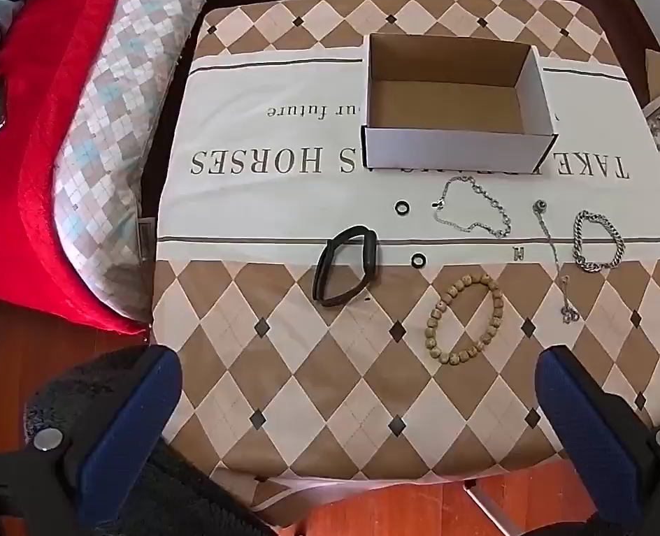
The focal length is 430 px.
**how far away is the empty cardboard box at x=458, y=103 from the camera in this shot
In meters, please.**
0.430 meters

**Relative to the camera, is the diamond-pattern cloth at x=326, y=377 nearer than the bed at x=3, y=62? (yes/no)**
yes

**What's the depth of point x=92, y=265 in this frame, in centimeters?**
46.9 centimeters

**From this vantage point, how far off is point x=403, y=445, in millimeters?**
344 millimeters

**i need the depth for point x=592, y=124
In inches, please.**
16.1 inches

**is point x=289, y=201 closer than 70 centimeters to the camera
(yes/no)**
yes

